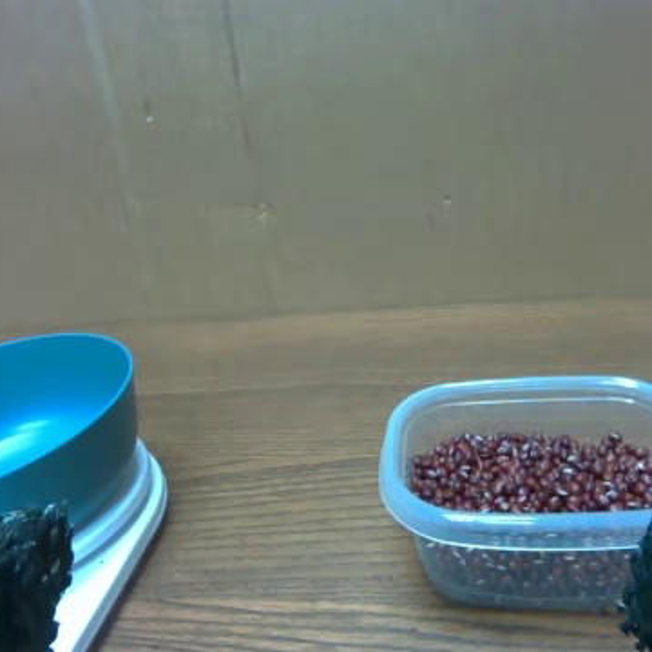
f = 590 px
Q1. side-to-side offset of the beans at x=546, y=469 from fingertips
(in inches) Leave out the unit. Positive means left.
A1. -3.9

Q2. how far in front of the tool tip is the beans at x=546, y=469, along the approach
(in inches) Leave out the unit.
A2. 7.3

